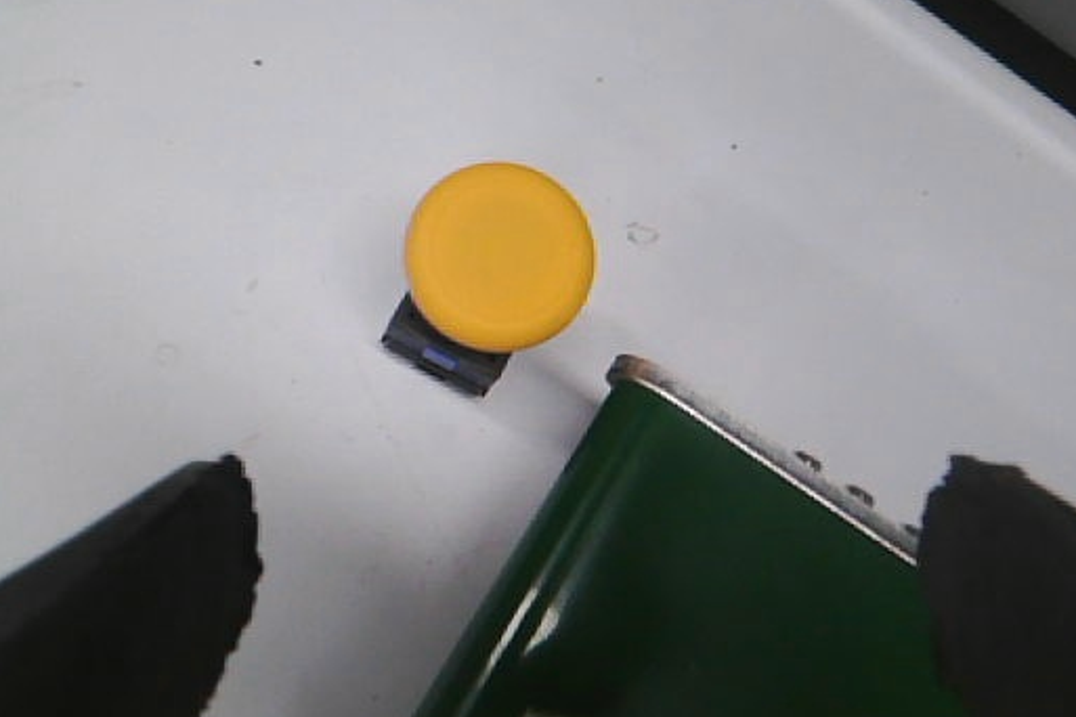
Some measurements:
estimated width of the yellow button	1.5 inches
